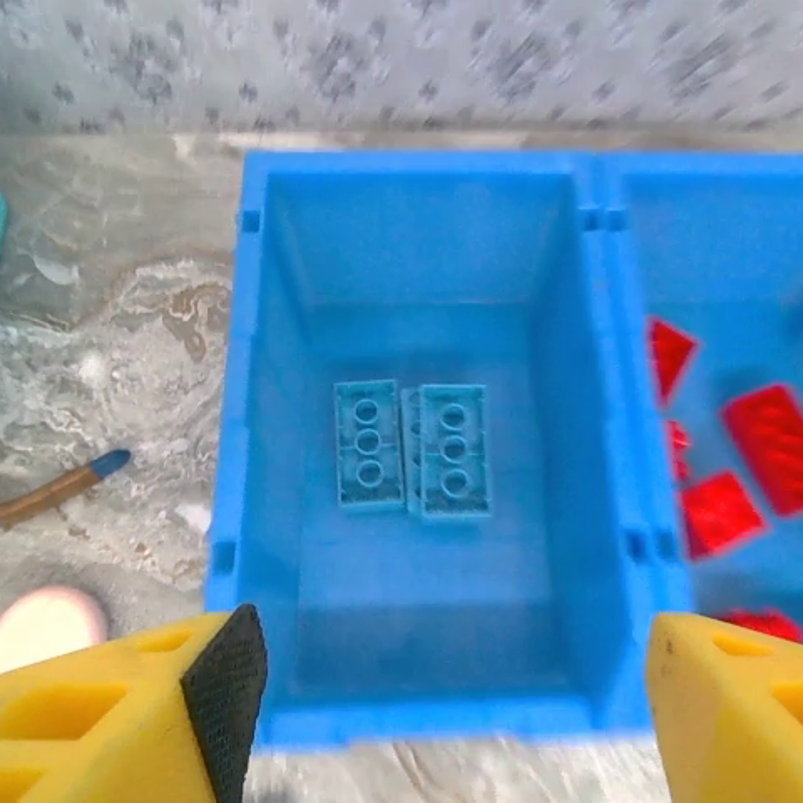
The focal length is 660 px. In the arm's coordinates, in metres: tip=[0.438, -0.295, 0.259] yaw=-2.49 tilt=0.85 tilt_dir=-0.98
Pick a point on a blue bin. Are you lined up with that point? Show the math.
Blue bin: at (410, 268)
Where the gripper would land if it went straight down: (415, 671)
Error right in the image ≈ -0.006 m
Error up in the image ≈ 0.196 m
Image right, in the arm's axes = (cos(yaw), sin(yaw)) = (cos(-2.49), sin(-2.49)) = (-0.795, -0.606)
Image up, in the arm's axes = (-sin(yaw), cos(yaw)) = (0.606, -0.795)
Move = error right × image right + error up × image up = -0.006 × (-0.795, -0.606) + 0.196 × (0.606, -0.795) = (0.124, -0.152) m
Target = tip + move = (0.438, -0.295) + (0.124, -0.152) = (0.562, -0.447) m
Distance to move = √(0.124² + (-0.152)²) = 0.196 m
Lined up (within 0.02 m)? 0.196 ≥ 0.02, so no
